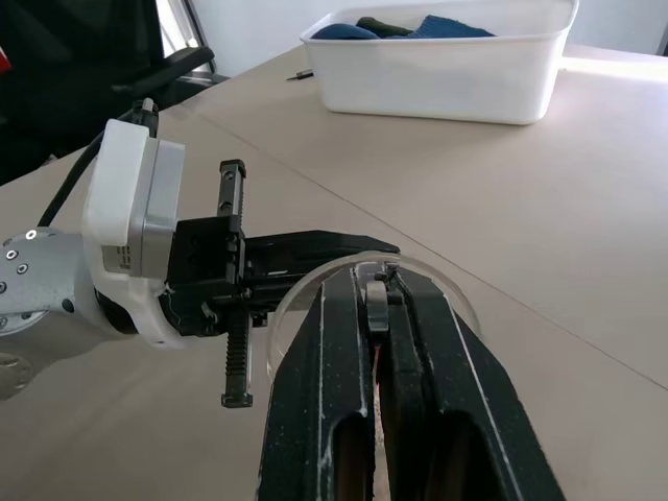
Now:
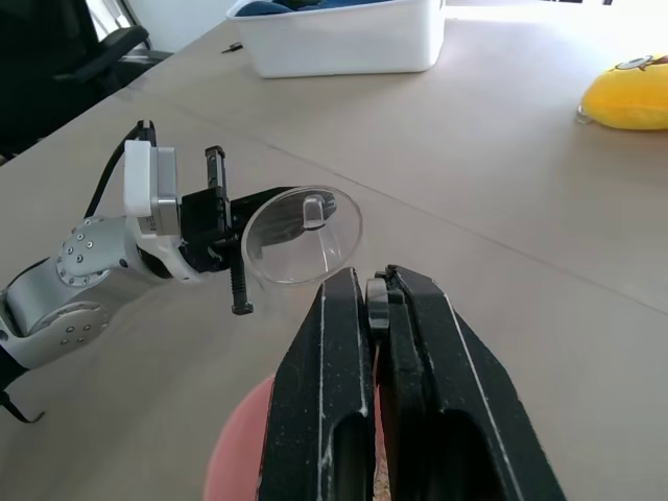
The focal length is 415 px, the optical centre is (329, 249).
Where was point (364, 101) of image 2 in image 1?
[450, 152]
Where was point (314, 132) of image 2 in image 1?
[385, 180]
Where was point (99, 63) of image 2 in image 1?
[159, 78]
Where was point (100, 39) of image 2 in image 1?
[166, 55]
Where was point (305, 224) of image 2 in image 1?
hidden
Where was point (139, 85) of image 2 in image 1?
[193, 104]
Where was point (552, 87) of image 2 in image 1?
out of view
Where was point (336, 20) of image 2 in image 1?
[432, 52]
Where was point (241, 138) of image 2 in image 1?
[296, 175]
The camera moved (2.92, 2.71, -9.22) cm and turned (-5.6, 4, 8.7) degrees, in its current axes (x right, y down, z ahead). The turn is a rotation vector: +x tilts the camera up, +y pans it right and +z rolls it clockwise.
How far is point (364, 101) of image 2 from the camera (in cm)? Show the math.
Same point in image 1: (450, 152)
Lens distortion: small
Corrected for the turn = (450, 152) rotated by (5.6, -4, -8.7) degrees = (403, 95)
Disparity in x = 403 - 364 = 39 px
Pixels from centre = 403 - 329 = 74 px
Depth = (focal length × move right - pixels from centre × move ahead) / disparity = (415 × 2.92 - 74 × (-9.22)) / 39 = (1211.8 - (-682.28)) / 39 = 1894.08 / 39 = 48.6 cm
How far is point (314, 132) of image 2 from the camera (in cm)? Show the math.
Same point in image 1: (385, 180)
Lens distortion: small
Corrected for the turn = (385, 180) rotated by (5.6, -4, -8.7) degrees = (342, 133)
Disparity in x = 342 - 314 = 28 px
Pixels from centre = 342 - 329 = 13 px
Depth = (focal length × move right - pixels from centre × move ahead) / disparity = (415 × 2.92 - 13 × (-9.22)) / 28 = (1211.8 - (-119.86)) / 28 = 1331.66 / 28 = 47.6 cm
